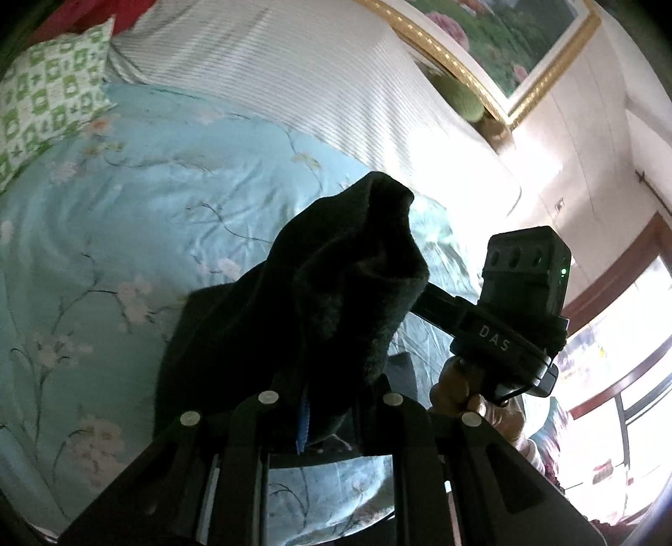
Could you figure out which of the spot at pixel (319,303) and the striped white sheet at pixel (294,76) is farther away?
The striped white sheet.
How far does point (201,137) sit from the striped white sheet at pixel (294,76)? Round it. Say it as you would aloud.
Twenty-three centimetres.
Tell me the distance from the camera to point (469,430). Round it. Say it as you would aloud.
Six centimetres.
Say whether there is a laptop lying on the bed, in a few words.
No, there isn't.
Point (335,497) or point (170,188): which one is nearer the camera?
Point (335,497).
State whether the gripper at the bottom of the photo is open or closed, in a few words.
It looks open.
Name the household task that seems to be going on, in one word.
Folding
